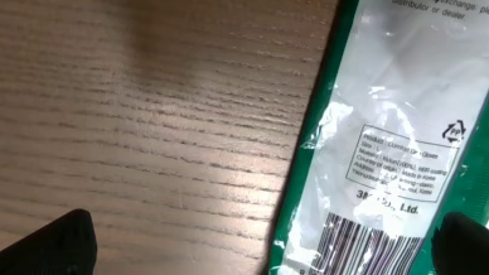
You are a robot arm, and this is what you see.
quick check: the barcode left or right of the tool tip right
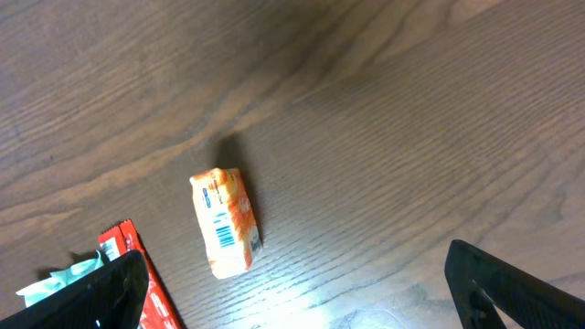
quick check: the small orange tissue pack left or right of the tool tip left
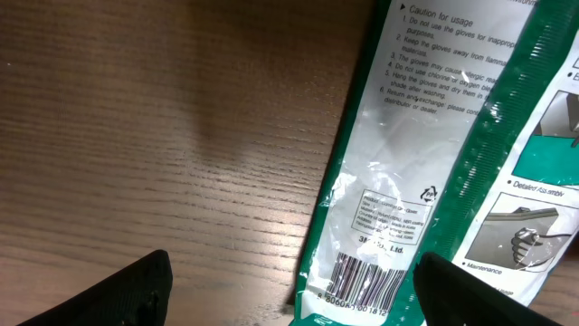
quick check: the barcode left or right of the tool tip right
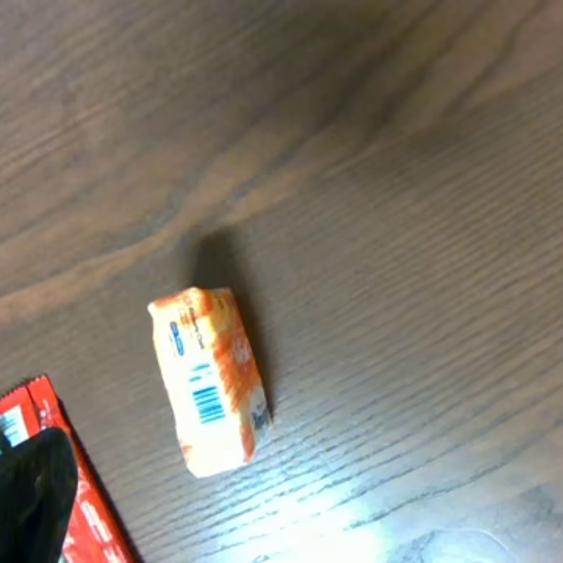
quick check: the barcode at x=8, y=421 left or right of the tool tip left
